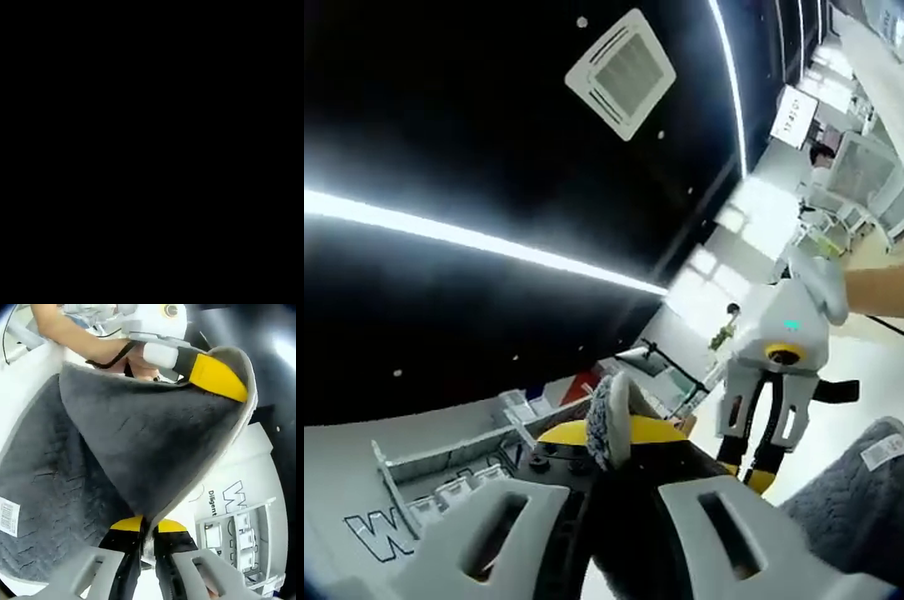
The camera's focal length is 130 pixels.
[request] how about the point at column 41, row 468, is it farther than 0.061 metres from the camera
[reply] Yes.
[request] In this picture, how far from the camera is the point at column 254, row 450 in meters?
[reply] 2.06 metres.
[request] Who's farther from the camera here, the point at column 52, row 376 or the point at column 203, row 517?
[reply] The point at column 203, row 517.
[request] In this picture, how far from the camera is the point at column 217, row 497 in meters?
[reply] 2.21 metres.
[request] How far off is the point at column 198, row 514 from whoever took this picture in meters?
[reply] 2.25 metres.
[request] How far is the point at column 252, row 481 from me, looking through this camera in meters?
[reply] 1.95 metres.
